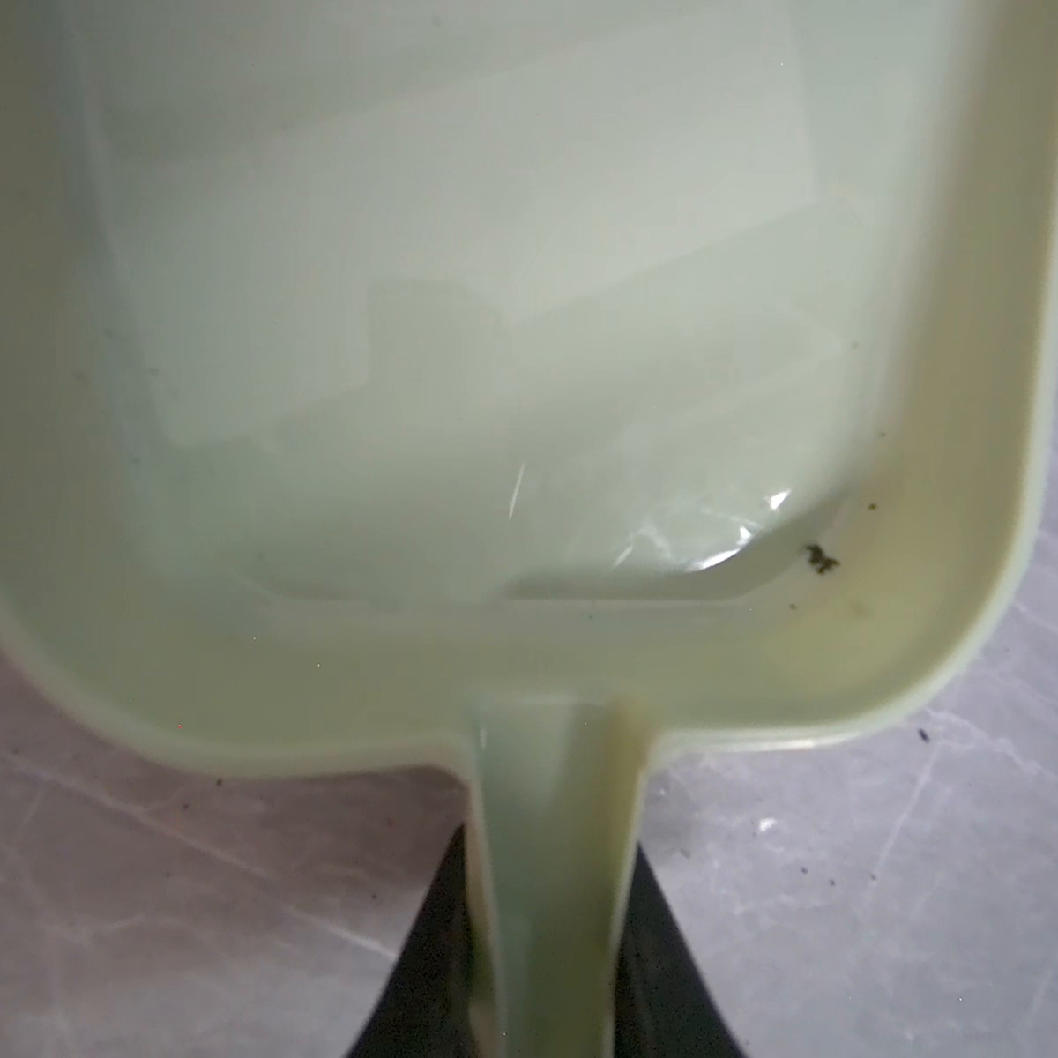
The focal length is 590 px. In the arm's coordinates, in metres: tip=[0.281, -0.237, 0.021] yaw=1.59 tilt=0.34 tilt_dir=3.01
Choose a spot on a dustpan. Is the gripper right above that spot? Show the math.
Dustpan: at (450, 367)
Spot straight below the gripper: (540, 861)
Gap right in the picture ≈ -0.012 m
Gap up in the picture ≈ 0.072 m
Picture right, in the arm's axes = (cos(yaw), sin(yaw)) = (cos(1.59), sin(1.59)) = (-0.019, 1.000)
Picture up, in the arm's axes = (-sin(yaw), cos(yaw)) = (-1.000, -0.019)
Move = gap right * picture right + gap up * picture up = -0.012 * (-0.019, 1.000) + 0.072 * (-1.000, -0.019) = (-0.072, -0.013) m
Target = tip + move = (0.281, -0.237) + (-0.072, -0.013) = (0.209, -0.250) m
Length of the move = sqrt((-0.072)^2 + (-0.013)^2) = 0.073 m
Lined up (within 0.02 m)? 0.073 >= 0.02, so no
